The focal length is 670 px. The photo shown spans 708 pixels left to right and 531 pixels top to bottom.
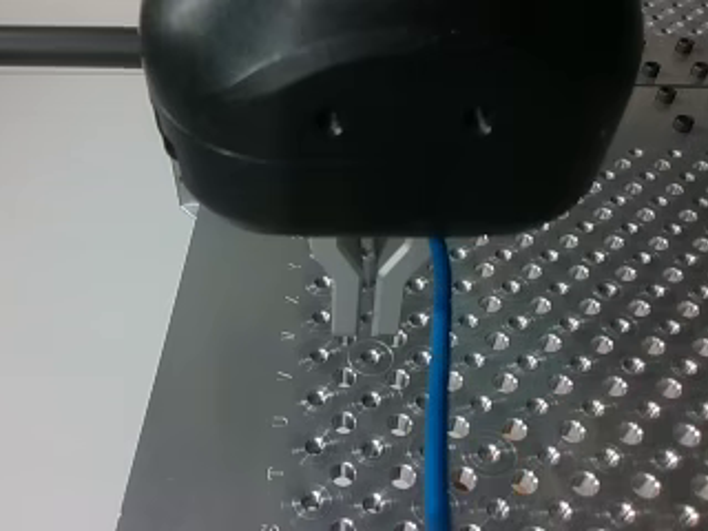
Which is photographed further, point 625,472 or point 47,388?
point 47,388

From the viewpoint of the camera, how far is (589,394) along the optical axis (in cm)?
25.2

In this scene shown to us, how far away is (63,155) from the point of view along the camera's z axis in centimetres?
39.0

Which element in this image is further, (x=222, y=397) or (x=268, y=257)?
(x=268, y=257)

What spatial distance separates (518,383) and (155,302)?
16.2cm

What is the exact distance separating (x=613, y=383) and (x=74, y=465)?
0.672 ft

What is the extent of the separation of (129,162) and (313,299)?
16.8 cm

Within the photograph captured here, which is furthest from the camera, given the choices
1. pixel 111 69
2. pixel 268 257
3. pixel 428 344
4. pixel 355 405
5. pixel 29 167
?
pixel 111 69

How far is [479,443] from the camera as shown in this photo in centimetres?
23.6

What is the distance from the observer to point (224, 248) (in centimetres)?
30.4

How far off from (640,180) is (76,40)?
40.3cm

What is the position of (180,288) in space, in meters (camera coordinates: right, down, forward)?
(-0.075, 0.010, 0.286)

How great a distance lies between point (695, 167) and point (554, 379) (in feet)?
0.557

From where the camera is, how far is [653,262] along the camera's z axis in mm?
305

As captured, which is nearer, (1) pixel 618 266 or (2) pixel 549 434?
(2) pixel 549 434

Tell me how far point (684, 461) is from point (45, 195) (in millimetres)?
327

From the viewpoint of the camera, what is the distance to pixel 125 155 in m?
0.389

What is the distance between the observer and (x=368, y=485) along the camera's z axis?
0.731 feet

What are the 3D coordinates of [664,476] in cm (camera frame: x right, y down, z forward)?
(10.4, 7.1, 23.0)

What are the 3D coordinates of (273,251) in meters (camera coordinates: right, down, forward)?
(-0.037, -0.007, 0.303)

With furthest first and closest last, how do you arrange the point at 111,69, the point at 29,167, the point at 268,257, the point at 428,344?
the point at 111,69 > the point at 29,167 > the point at 268,257 > the point at 428,344

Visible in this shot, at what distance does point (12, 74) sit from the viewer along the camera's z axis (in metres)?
0.476

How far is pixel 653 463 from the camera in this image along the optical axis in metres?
0.233
